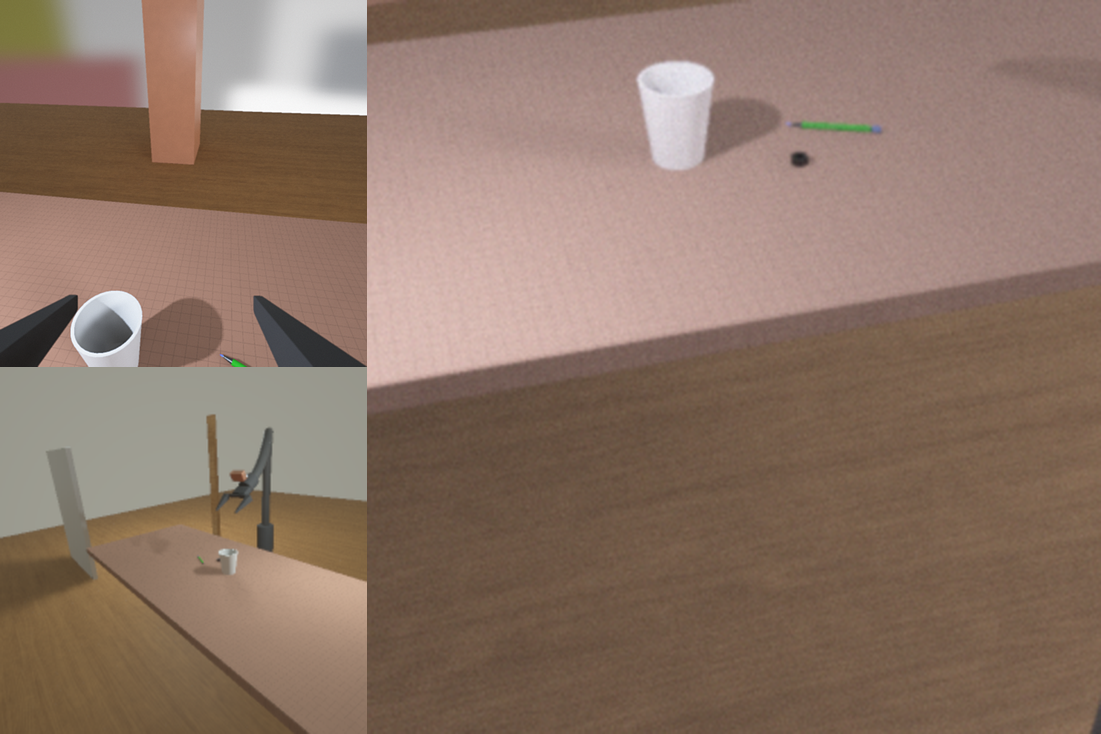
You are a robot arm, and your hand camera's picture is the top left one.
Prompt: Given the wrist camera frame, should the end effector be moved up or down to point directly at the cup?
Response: Down.

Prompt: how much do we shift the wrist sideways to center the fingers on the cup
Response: Left: 8.1 centimeters.

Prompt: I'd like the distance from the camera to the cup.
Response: 30.4 centimeters.

